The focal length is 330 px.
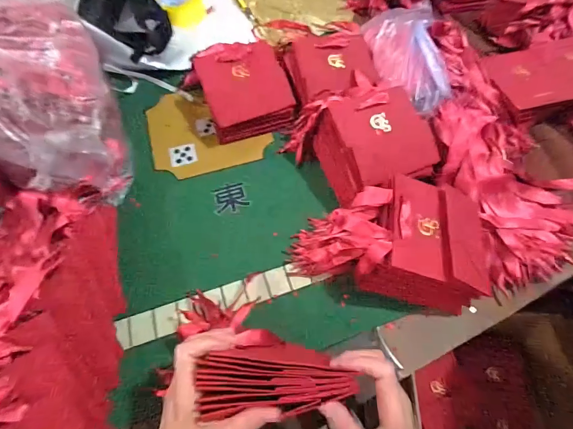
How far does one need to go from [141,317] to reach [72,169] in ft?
0.788

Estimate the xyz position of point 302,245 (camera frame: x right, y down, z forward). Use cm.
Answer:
(2.5, 4.5, 49.4)

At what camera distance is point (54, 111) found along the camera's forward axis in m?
0.426

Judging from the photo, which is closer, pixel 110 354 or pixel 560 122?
pixel 110 354

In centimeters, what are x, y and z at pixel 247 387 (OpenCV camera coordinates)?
(-3.4, 15.7, 31.2)

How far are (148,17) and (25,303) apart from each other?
1.940 feet

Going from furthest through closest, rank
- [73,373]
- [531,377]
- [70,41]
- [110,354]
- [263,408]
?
[531,377], [70,41], [110,354], [73,373], [263,408]

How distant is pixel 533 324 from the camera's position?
734 millimetres

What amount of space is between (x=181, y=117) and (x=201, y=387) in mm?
479

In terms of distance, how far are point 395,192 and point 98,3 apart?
0.700 metres

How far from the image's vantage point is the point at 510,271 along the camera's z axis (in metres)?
0.452

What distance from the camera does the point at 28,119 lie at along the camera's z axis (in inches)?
16.82

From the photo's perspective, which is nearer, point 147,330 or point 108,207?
point 147,330

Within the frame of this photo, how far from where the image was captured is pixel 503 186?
1.640 feet

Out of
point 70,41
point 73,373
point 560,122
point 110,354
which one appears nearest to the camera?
point 73,373

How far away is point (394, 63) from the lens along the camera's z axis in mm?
571

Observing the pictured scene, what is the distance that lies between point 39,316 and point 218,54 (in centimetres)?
46.1

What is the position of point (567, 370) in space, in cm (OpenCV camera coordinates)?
(59.0, 32.6, 68.2)

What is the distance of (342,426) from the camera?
312 millimetres

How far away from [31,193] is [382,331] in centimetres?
52.3

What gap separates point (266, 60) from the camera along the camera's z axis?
23.09 inches

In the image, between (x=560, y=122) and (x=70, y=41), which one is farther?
(x=560, y=122)

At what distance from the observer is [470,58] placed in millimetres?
580
